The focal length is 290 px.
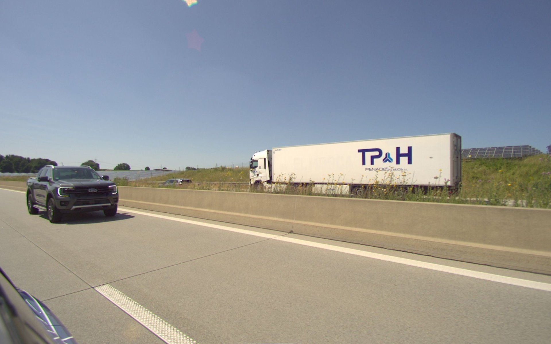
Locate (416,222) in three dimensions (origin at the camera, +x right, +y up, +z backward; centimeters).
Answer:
(267, -92, -524)

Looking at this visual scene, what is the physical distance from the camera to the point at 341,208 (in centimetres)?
627

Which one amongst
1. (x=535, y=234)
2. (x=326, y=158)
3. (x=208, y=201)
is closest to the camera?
(x=535, y=234)

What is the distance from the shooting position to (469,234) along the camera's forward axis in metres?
4.70

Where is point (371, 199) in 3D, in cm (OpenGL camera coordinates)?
(239, -66, -686)

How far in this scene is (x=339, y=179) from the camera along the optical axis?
24.6ft

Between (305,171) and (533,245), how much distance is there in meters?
18.4

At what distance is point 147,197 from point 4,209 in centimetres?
741

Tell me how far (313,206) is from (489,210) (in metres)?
3.31

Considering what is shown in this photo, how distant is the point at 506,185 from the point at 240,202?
6.09m

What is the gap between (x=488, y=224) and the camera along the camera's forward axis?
4.56 metres

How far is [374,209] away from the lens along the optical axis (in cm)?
578

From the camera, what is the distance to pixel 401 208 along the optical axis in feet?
17.9

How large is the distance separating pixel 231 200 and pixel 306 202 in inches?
107

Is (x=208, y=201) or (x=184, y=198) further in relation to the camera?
(x=184, y=198)

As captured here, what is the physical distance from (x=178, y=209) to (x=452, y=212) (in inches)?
335

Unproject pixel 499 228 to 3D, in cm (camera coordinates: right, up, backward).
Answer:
(356, -88, -446)

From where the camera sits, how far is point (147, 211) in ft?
38.6

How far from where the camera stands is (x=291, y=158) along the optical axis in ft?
83.5

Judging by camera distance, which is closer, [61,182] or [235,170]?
[61,182]

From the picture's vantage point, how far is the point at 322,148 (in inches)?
848

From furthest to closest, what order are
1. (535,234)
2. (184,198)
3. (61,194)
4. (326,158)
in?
(326,158) → (61,194) → (184,198) → (535,234)

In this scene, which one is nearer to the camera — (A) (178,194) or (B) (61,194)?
(A) (178,194)
